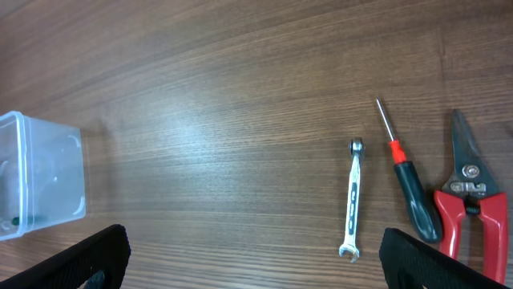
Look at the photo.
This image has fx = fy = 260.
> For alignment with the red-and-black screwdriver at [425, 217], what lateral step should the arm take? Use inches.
right 6.2
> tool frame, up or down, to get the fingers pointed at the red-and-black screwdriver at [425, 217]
down
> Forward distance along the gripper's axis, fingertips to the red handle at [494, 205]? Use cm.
11.0
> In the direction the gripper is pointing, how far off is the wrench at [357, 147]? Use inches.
6.2
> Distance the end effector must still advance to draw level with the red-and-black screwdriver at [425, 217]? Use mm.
116
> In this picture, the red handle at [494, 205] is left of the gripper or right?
right
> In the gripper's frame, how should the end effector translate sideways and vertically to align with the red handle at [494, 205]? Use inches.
right 8.1 / down 2.8
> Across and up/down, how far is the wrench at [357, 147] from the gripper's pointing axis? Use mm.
right 99 / down 37
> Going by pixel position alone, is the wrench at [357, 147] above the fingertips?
yes
